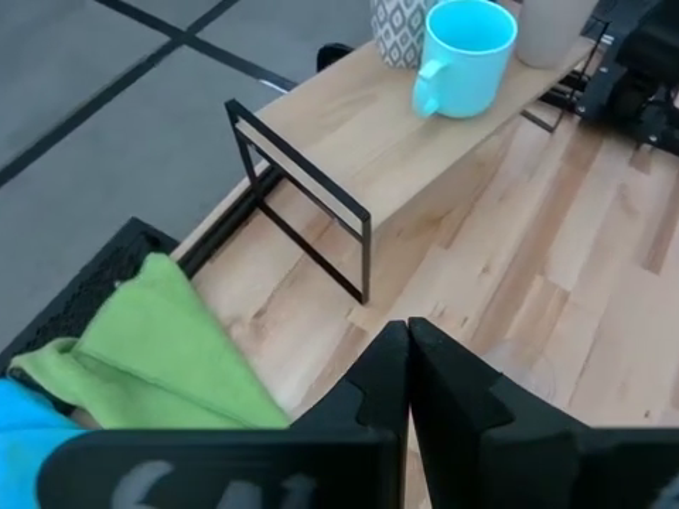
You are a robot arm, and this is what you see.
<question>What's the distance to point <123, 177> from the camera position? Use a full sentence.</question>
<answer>Measured from the camera, point <123, 177> is 176 centimeters away.</answer>
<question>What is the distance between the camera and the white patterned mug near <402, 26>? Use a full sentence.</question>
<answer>The white patterned mug near <402, 26> lies at roughly 49 centimeters from the camera.</answer>
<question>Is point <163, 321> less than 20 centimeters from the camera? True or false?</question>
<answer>false</answer>
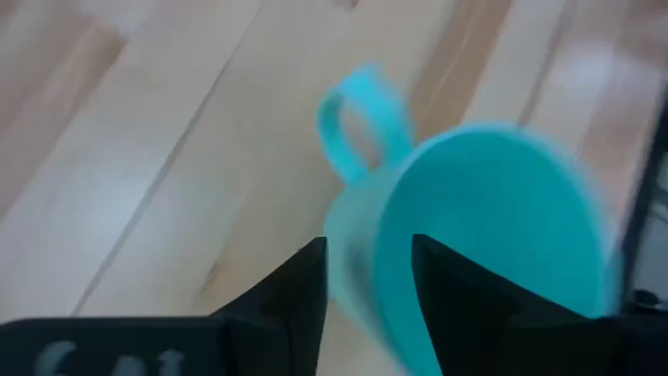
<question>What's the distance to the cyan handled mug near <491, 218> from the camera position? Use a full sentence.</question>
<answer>Measured from the camera, the cyan handled mug near <491, 218> is 14 centimeters away.</answer>
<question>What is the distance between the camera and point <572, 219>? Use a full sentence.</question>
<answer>Point <572, 219> lies at roughly 12 centimeters from the camera.</answer>
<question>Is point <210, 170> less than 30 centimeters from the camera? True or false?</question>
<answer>true</answer>
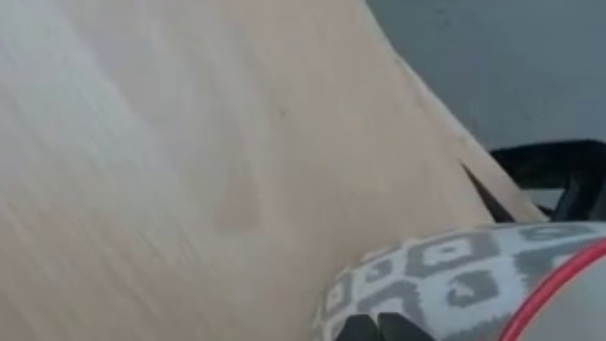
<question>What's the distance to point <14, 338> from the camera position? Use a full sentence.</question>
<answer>Measured from the camera, point <14, 338> is 17 centimeters away.</answer>
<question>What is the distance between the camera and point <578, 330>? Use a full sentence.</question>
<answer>Point <578, 330> lies at roughly 13 centimeters from the camera.</answer>
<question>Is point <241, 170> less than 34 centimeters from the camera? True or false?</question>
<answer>true</answer>
